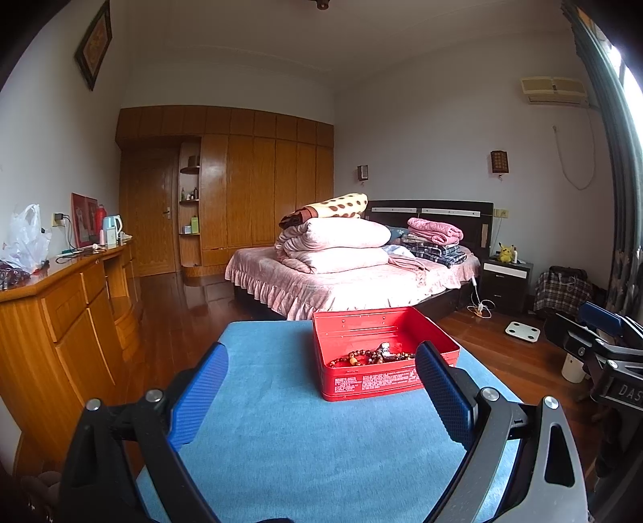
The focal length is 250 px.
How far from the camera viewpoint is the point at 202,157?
9.454ft

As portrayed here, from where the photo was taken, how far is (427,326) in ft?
1.63

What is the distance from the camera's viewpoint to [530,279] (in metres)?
1.74

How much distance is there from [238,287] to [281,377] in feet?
6.93

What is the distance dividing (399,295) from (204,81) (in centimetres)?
388.3

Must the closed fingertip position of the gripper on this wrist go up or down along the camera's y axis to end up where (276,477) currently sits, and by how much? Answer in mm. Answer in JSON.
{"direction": "down", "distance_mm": 202}

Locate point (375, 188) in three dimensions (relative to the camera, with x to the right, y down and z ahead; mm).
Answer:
(788, -1248, 3408)

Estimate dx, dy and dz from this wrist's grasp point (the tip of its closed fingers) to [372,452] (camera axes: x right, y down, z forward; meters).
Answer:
(0.066, 0.193, 0.121)

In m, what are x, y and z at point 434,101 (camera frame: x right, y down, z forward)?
(1.420, -2.177, 2.310)

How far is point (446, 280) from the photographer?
1.75m

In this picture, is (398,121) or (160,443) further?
(398,121)

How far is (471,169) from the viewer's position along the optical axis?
7.161 ft

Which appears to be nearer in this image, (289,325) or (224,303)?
(289,325)

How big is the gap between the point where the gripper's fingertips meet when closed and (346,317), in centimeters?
44.5

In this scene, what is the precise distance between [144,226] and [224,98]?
90.02 inches

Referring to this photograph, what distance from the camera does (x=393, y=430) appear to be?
0.936ft

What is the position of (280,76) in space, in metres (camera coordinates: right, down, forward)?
(-0.693, -3.309, 3.116)

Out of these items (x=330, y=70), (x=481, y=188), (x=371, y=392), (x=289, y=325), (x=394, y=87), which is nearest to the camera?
(x=371, y=392)

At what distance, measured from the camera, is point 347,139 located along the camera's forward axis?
3702 mm

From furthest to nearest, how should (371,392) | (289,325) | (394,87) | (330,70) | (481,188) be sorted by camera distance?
1. (330,70)
2. (394,87)
3. (481,188)
4. (289,325)
5. (371,392)

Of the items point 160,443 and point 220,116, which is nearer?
point 160,443

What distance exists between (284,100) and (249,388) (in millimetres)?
4245

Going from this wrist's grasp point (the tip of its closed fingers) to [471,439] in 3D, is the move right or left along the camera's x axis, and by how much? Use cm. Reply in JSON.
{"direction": "right", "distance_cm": 4.9}

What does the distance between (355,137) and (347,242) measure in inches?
116.03

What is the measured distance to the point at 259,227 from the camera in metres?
3.59

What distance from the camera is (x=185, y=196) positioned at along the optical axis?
10.073 ft

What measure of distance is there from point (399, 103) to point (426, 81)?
1.814ft
